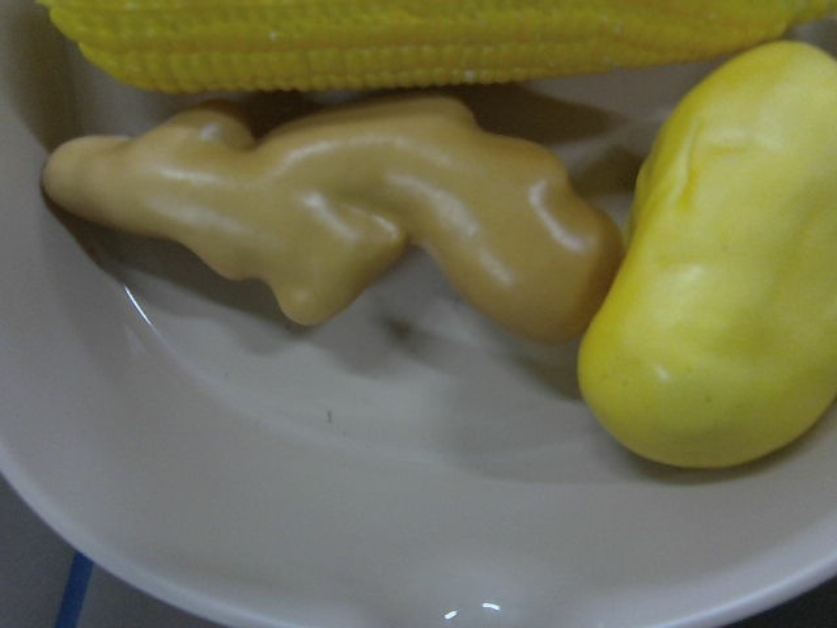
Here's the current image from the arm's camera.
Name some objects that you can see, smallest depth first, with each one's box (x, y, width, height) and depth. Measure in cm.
yellow corn cob: [41, 0, 796, 92], 12.3 cm
beige ginger root: [43, 97, 580, 246], 13.1 cm
white bowl: [0, 0, 837, 628], 15.6 cm

